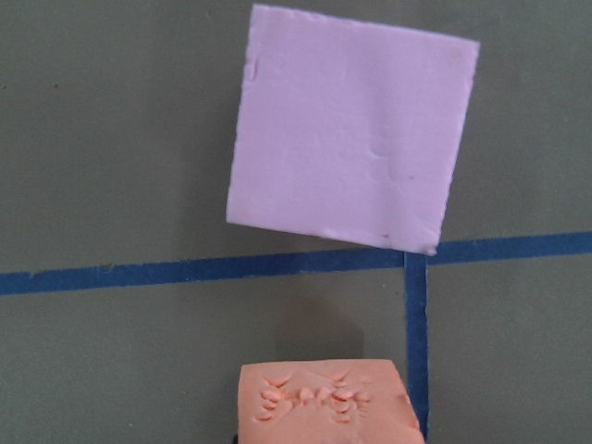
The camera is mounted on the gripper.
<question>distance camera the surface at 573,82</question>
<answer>6.9 inches</answer>
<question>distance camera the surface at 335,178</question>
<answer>4.7 inches</answer>
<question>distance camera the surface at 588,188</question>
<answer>7.1 inches</answer>
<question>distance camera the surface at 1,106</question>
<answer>6.8 inches</answer>
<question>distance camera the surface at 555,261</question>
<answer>7.3 inches</answer>
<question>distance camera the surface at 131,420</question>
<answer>7.6 inches</answer>
